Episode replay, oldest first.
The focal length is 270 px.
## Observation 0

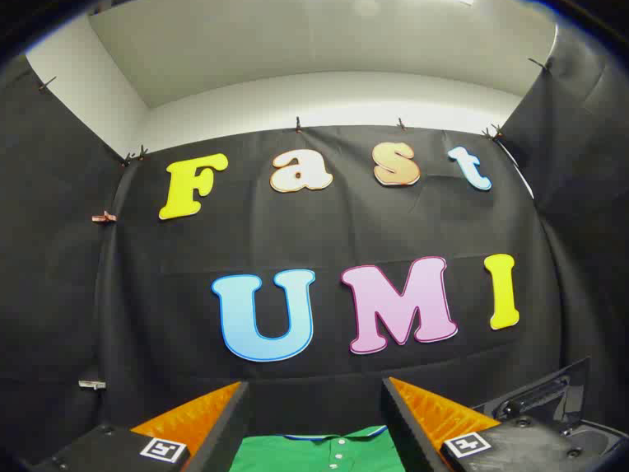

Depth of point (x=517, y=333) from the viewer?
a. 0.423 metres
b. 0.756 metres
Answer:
b
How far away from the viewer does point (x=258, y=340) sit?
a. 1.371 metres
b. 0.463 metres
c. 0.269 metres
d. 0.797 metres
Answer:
d
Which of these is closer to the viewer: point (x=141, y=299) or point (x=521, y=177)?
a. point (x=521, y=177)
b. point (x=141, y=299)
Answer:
b
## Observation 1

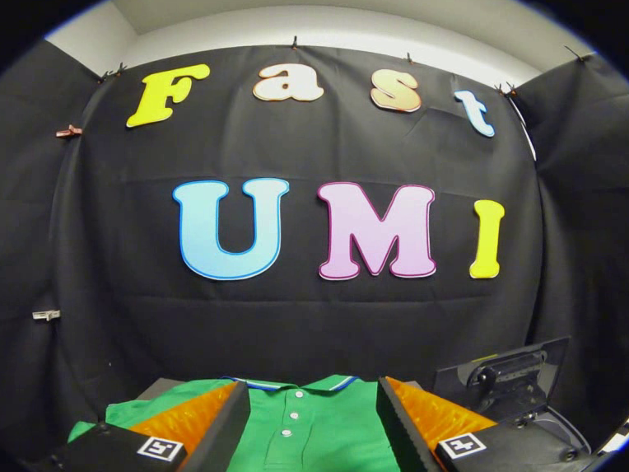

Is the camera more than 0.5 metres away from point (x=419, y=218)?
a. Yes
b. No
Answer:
a
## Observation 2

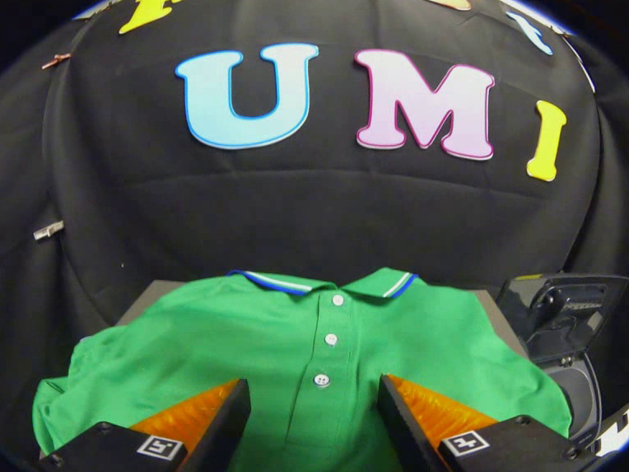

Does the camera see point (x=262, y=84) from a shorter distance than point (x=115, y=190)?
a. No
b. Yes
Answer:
b
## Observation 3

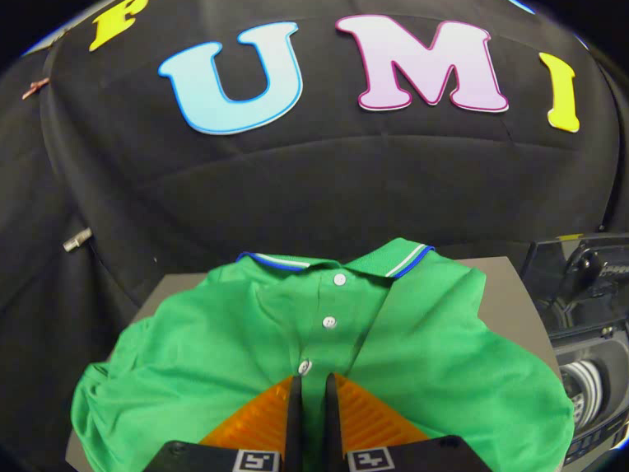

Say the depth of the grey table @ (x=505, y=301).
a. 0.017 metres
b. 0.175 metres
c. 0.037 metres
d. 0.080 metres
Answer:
b
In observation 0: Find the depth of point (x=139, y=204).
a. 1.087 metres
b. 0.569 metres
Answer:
a
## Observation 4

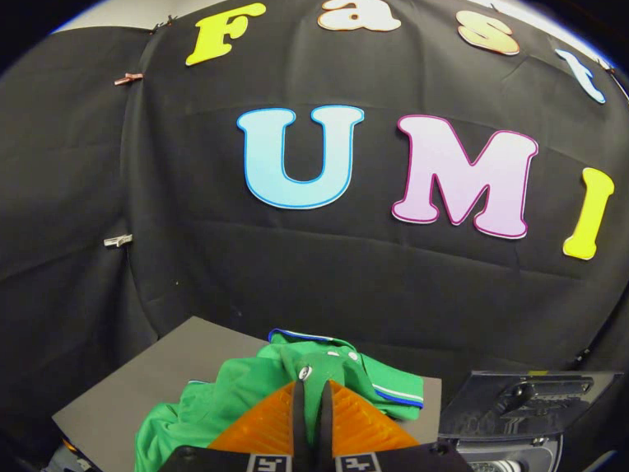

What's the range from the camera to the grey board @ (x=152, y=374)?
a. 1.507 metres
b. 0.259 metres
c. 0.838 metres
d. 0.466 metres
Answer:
b
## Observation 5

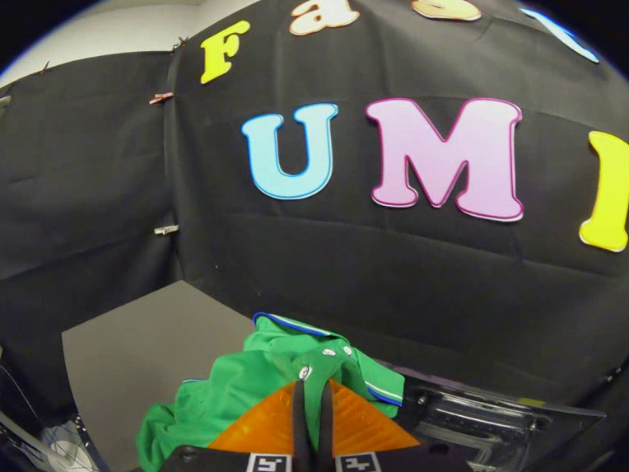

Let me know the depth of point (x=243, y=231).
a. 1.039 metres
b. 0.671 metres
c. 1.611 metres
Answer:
a
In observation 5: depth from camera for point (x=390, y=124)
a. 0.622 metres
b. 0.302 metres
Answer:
a
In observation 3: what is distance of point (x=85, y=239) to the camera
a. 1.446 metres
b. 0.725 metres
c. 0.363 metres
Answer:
b
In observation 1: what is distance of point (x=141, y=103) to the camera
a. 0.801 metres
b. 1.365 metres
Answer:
a
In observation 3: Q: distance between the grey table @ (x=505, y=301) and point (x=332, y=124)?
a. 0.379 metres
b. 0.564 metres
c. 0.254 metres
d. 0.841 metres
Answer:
b
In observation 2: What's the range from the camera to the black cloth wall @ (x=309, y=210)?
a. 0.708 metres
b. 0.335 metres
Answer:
a
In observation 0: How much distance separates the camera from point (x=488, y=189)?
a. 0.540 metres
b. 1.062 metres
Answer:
b
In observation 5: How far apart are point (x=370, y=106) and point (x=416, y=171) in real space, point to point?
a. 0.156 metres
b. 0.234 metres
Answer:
b
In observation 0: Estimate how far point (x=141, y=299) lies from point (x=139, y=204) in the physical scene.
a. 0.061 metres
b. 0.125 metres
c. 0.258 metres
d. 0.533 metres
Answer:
d
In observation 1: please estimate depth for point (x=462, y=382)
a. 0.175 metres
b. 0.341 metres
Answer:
b
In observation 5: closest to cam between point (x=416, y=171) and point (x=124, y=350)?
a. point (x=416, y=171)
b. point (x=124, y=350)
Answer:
b
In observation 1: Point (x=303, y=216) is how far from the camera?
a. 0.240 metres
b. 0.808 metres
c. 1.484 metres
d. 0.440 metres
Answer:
b
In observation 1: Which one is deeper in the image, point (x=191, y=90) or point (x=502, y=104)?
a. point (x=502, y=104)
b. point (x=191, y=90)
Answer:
a
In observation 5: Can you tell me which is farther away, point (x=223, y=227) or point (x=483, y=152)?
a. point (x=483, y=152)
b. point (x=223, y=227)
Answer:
b
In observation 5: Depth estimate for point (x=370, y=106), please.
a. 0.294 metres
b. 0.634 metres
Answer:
b
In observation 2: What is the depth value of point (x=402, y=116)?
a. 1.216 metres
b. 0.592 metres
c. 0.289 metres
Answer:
b
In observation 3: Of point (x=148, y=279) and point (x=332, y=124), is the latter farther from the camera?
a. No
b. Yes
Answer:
a
